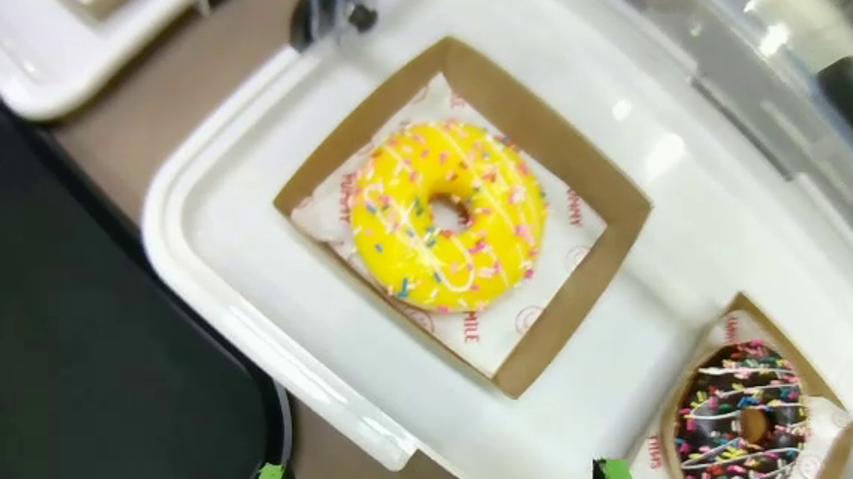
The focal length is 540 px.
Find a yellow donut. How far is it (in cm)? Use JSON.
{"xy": [434, 268], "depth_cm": 23.4}
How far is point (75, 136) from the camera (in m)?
0.238
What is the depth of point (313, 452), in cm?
24.6
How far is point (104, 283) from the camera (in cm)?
23.3
